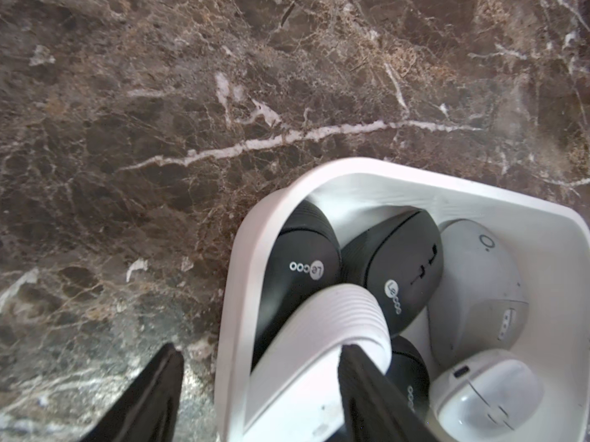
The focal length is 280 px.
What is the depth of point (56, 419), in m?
0.13
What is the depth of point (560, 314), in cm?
19.1
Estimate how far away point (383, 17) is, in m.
0.20
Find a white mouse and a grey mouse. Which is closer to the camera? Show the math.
White mouse: pixel (485, 395), depth ≈ 15.8 cm
Grey mouse: pixel (477, 309), depth ≈ 18.7 cm
Depths: 15.8 < 18.7
Answer: white mouse
